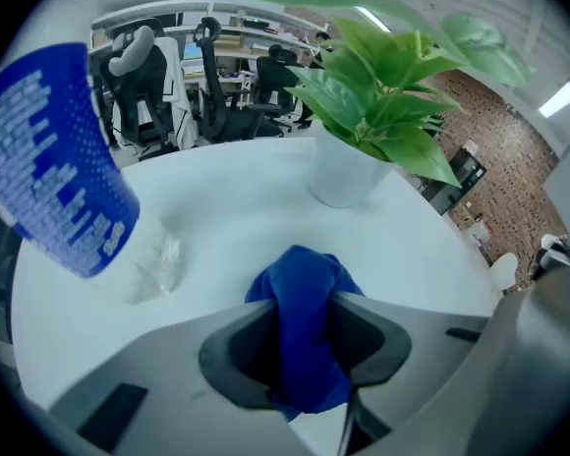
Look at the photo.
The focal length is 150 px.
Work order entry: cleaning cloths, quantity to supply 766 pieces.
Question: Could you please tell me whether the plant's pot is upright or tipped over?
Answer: It is upright.

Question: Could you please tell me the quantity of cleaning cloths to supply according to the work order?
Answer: 766 pieces

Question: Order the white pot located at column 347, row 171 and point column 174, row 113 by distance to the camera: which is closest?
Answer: The white pot located at column 347, row 171.

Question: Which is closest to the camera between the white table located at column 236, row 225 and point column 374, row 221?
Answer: The white table located at column 236, row 225.

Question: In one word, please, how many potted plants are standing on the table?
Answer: One

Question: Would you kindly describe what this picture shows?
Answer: A gripper holds a blue cloth over a white table with a potted green plant and a blue and white container, with office chairs, shelves and a brick wall in the background.

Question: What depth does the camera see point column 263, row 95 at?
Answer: ~138.3 centimeters.

